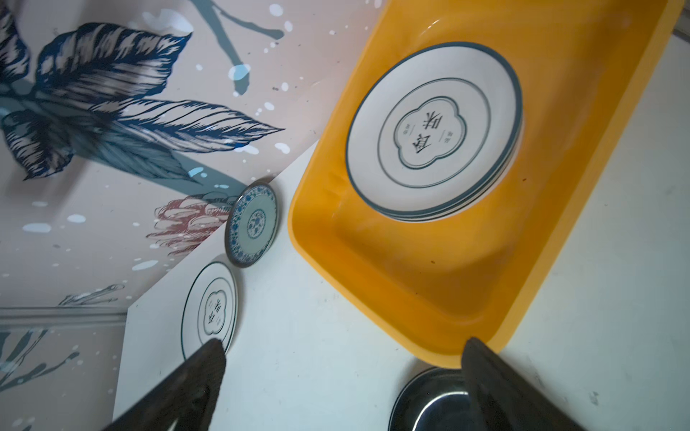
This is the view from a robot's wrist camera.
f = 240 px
how much do we translate the arm in the plane perpendicular to the gripper's axis to target the plate at x=435, y=139
In cm, please. Tell me briefly.
It needs 9.6 cm right and 3.8 cm up.
The plate at x=435, y=139: how far in front of the fingers, along the direction the hand points (cm)? Tell me briefly.
Looks like 18.9 cm.
